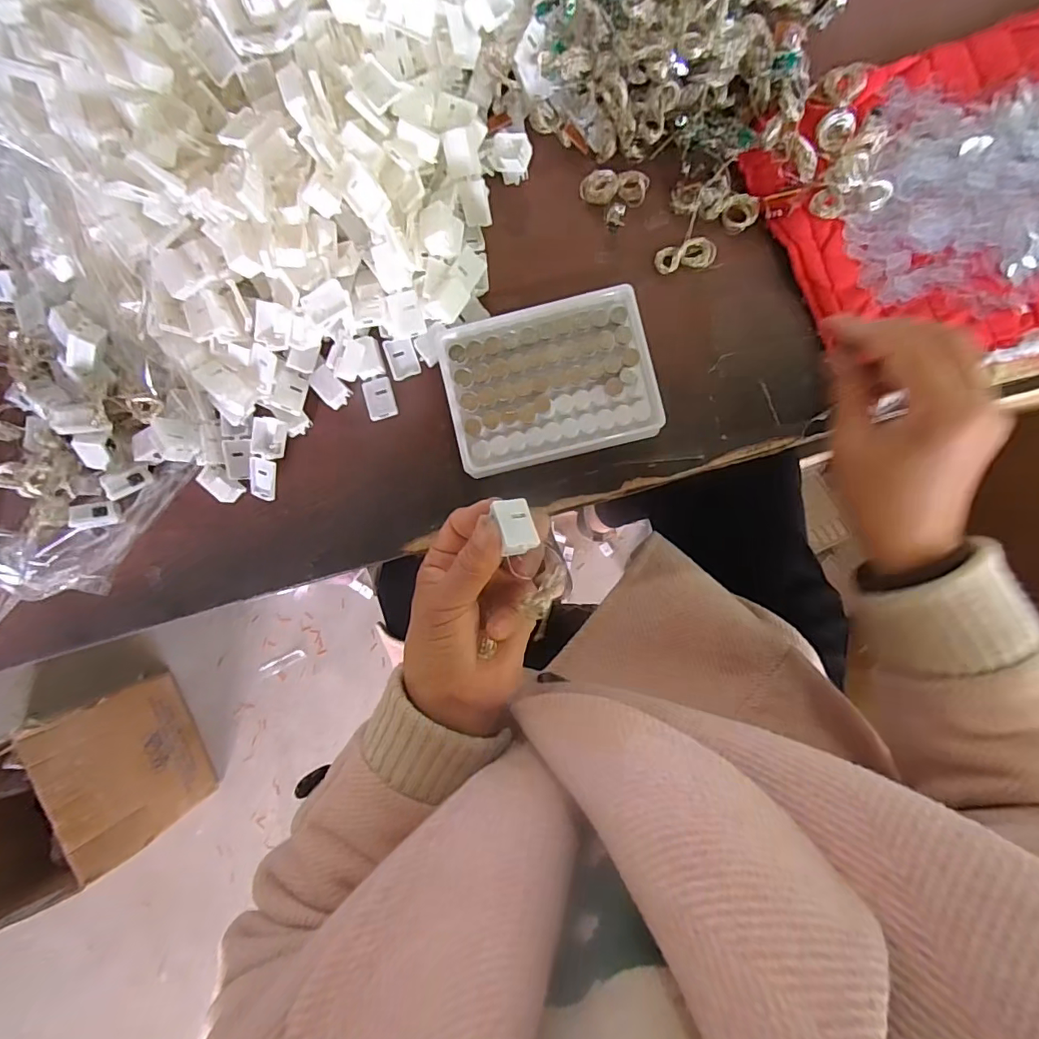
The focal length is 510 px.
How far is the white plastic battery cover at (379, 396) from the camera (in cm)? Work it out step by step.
Endpoints: (374, 377), (385, 419)
Real size ~ 3.0 cm
Size in pixels = sqrt((385 - 374)**2 + (419 - 377)**2) = 43 px
Depth = focal length * real size / size in pixels = 510 * 3.0 / 43 = 35.6 cm
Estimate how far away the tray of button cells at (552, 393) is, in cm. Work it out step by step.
Endpoints: (449, 406), (651, 357)
Real size ~ 13.7 cm
Size in pixels = sqrt((651 - 449)**2 + (406 - 357)**2) = 208 px
Depth = focal length * real size / size in pixels = 510 * 13.7 / 208 = 33.6 cm
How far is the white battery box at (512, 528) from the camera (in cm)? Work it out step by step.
Endpoints: (507, 499), (523, 555)
Real size ~ 2.9 cm
Size in pixels = sqrt((523 - 507)**2 + (555 - 499)**2) = 58 px
Depth = focal length * real size / size in pixels = 510 * 2.9 / 58 = 25.5 cm
